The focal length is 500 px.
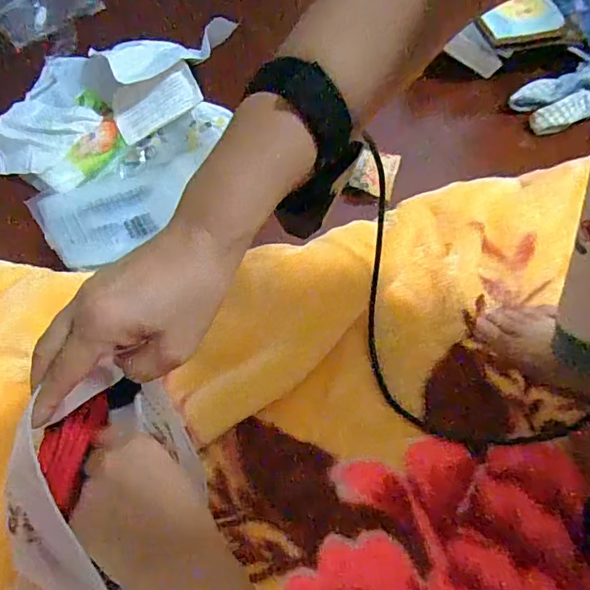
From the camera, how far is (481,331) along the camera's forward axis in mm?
526

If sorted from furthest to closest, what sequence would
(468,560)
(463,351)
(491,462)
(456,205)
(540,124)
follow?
(540,124) → (456,205) → (463,351) → (491,462) → (468,560)

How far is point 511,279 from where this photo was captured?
545mm

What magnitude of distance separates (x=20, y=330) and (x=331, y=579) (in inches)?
12.89

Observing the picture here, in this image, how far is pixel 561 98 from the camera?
741mm

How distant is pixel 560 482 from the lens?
0.42m

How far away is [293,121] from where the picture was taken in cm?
26.7

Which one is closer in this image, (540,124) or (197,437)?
(197,437)

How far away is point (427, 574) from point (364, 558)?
0.148 feet

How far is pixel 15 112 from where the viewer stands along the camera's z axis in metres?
0.59

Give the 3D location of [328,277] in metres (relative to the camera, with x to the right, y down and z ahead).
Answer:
(0.026, -0.017, 0.495)

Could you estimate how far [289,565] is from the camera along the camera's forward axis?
35.4 centimetres

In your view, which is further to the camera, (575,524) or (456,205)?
(456,205)

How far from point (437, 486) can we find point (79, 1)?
2.968ft

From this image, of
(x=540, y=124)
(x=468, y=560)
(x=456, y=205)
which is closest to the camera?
(x=468, y=560)

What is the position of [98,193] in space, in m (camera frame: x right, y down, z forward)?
(-0.232, -0.119, 0.562)

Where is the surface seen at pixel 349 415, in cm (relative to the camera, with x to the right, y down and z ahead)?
(4.2, 10.3, 44.5)

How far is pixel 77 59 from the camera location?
62.7 cm

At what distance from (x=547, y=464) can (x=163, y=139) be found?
0.51m

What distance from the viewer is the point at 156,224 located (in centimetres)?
54.6

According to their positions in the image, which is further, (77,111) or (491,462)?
(77,111)

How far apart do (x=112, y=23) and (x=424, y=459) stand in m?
0.82

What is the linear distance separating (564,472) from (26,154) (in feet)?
2.05
